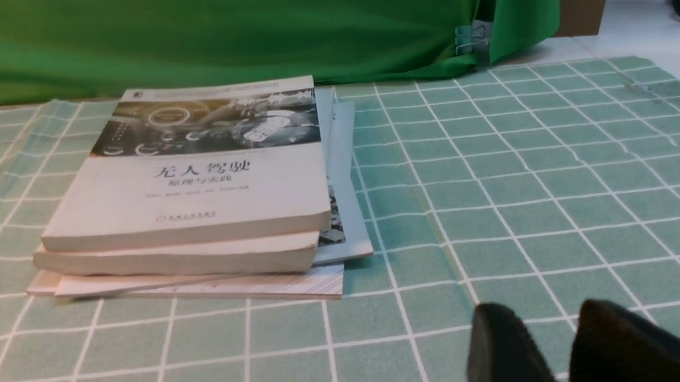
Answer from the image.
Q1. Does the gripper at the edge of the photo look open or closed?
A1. The gripper looks open, with a gap between its two dark fingers.

Q2. Camera distance of the stacked paperback books located at (194, 185)? Roughly is fine.
A2. 15 in.

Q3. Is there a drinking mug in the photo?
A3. No, there isn't.

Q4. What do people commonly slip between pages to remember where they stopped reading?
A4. A bookmark

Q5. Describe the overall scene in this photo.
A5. A small pile of books and thin printed items sits on a surface covered with a green cloth marked with a white grid. A bright green cloth hangs along the back, and dark gripper fingers show at the bottom right.

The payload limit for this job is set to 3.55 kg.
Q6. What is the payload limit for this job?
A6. 3.55 kg

